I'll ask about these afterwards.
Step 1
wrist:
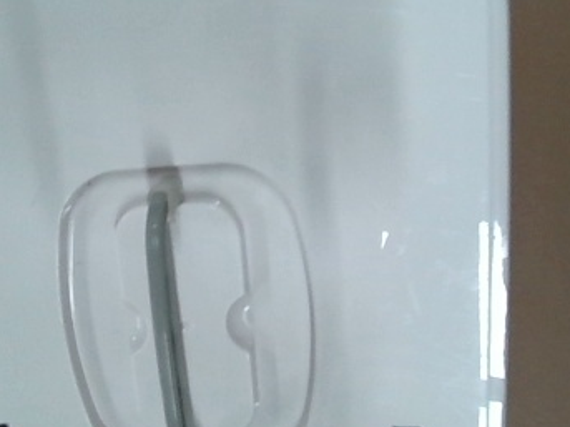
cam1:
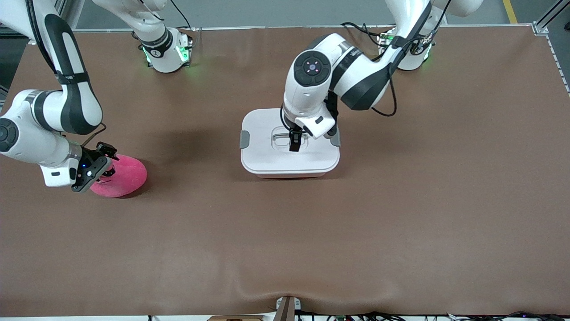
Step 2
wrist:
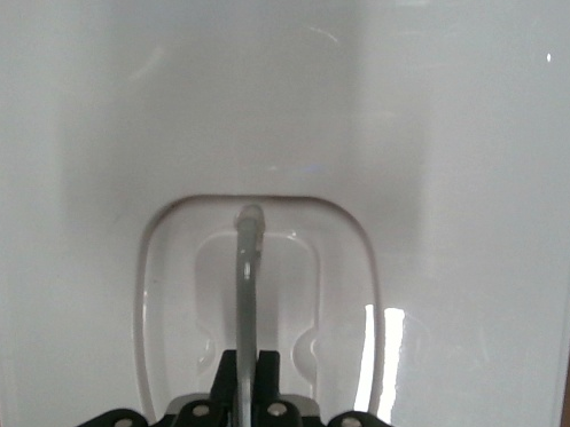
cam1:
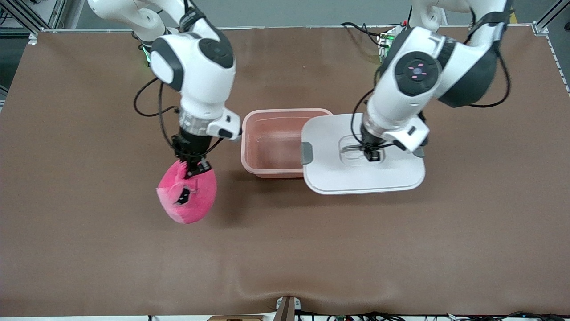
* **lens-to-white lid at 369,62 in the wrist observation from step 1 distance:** 8.6 inches
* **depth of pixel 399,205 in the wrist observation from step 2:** 6.2 inches
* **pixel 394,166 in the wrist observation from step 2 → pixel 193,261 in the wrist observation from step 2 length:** 3.3 inches
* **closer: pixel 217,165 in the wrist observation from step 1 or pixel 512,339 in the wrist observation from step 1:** pixel 217,165 in the wrist observation from step 1
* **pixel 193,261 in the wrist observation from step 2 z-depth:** 6.8 inches
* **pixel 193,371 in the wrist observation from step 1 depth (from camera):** 10.1 inches
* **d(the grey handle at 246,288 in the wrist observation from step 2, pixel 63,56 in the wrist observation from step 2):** 4.2 inches
